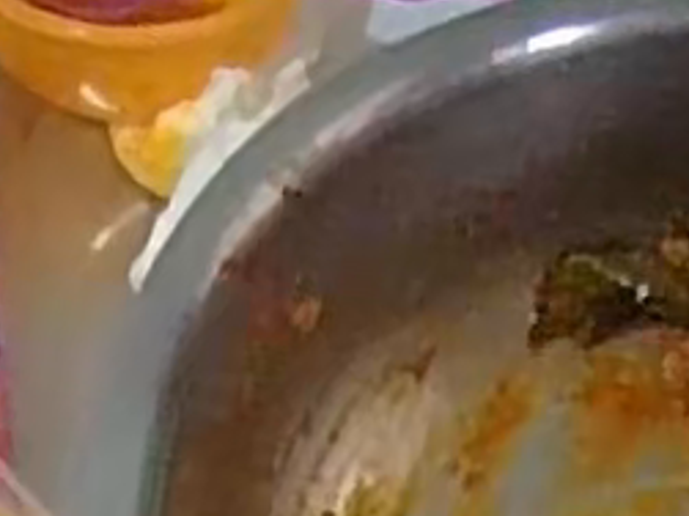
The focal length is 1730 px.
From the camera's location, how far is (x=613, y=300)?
1.956ft

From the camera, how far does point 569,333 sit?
597mm

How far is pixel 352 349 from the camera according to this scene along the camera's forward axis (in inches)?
22.40

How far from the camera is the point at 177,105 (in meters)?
0.605

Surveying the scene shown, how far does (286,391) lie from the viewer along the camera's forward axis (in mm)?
534

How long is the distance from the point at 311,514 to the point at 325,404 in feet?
0.117

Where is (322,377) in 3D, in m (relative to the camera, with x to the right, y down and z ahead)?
(-0.007, 0.038, 0.561)

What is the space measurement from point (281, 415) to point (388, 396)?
0.177ft

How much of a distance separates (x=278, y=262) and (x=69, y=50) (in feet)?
0.541

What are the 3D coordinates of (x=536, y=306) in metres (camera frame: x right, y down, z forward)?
(0.065, 0.016, 0.596)

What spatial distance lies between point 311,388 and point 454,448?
5.6 cm

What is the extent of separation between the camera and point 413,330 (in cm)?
58.0

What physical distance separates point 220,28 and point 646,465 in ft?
0.685

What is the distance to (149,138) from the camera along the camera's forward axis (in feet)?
2.012

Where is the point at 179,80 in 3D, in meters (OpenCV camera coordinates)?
(-0.059, -0.063, 0.614)

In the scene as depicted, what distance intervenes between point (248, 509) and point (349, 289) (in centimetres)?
8.6

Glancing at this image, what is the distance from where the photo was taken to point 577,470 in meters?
0.584

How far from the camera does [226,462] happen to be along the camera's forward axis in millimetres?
501
